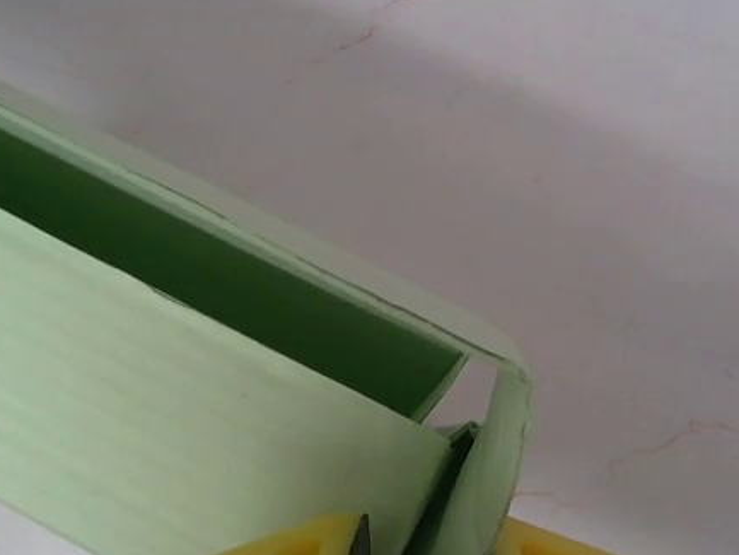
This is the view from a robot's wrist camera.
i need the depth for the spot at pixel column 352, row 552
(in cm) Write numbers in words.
Eight centimetres

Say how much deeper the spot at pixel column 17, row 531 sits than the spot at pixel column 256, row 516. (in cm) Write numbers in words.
Ten centimetres

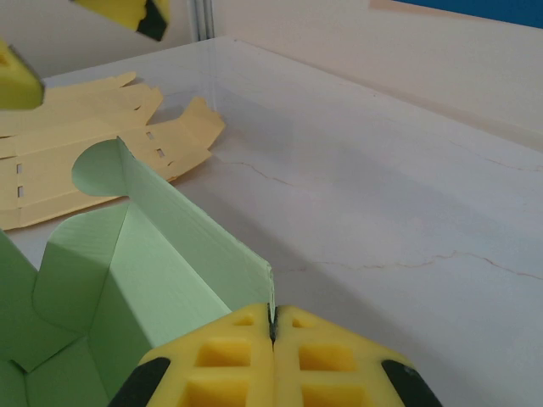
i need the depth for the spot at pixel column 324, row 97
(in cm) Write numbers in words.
Fifty-two centimetres

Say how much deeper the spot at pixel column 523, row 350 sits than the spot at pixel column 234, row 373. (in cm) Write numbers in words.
Seventeen centimetres

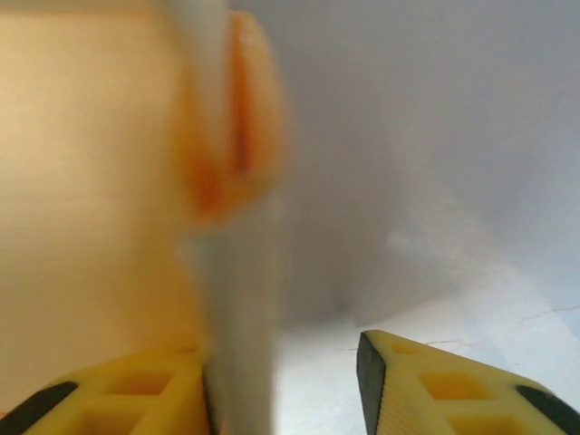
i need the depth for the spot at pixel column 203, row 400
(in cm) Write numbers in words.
Seven centimetres

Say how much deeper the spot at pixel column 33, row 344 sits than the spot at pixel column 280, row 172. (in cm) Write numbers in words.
Two centimetres

